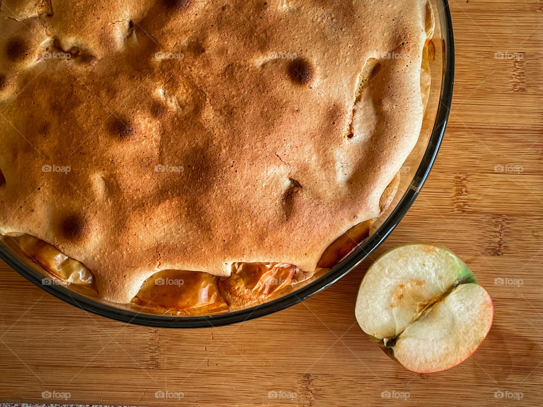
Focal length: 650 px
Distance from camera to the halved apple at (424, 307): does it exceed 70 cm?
no
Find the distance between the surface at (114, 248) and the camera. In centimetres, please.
29.0
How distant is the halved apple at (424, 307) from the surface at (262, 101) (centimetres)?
14.2
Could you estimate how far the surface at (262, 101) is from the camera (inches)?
11.3
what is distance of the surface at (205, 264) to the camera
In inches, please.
11.4
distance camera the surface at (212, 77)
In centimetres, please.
28.6
